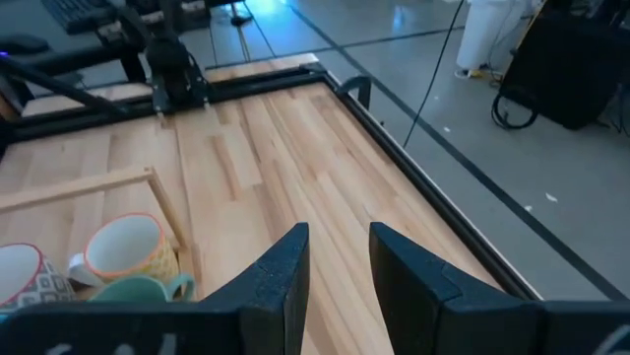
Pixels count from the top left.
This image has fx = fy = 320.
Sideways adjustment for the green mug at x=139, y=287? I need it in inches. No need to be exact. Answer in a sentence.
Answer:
The horizontal offset in the image from the tool tip to the green mug at x=139, y=287 is 8 in to the left.
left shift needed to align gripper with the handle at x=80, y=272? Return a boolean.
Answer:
true
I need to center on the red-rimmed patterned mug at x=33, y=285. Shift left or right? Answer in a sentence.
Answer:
Relative to the gripper, the red-rimmed patterned mug at x=33, y=285 is on the left.
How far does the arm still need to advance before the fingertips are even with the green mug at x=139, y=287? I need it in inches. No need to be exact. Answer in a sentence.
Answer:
In the pointing direction, the distance still to close between the jaws and the green mug at x=139, y=287 is 7 in.
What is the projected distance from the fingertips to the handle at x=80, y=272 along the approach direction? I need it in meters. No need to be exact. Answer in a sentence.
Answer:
Looking down the gripper's axis, the fingertips are behind the handle at x=80, y=272 by 0.21 m.
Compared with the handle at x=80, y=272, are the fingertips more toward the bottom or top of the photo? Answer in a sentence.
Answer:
The fingertips are nearer the top of the photo than the handle at x=80, y=272.
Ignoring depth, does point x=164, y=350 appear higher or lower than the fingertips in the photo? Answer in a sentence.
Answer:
In the photo, point x=164, y=350 appears lower than the fingertips.
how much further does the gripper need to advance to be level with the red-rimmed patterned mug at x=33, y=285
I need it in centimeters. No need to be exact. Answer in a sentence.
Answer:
The red-rimmed patterned mug at x=33, y=285 lies ahead of the gripper tips, along the gripper axis, by 18 cm.
